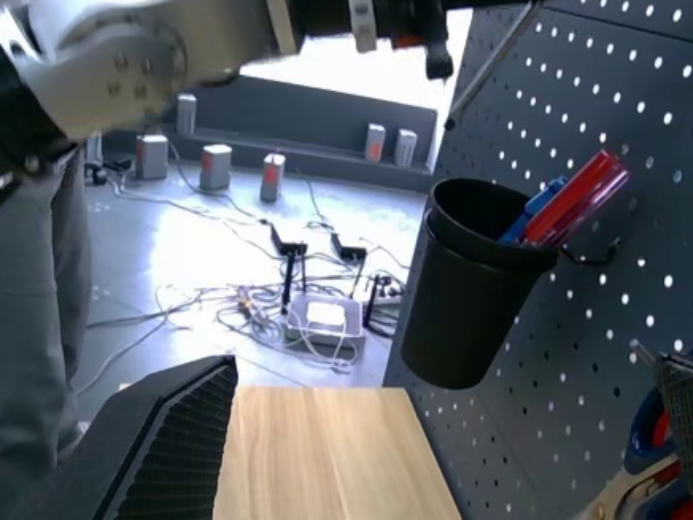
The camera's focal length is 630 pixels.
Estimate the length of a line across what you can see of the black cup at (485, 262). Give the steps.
Physical size ~ 12.3 cm
Endpoints: (464, 386), (499, 187)
Size in the image = sqrt((499 - 464)**2 + (386 - 187)**2) = 202 px
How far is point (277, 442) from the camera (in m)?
0.57
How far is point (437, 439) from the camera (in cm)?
59.6
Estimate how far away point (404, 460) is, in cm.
57.9
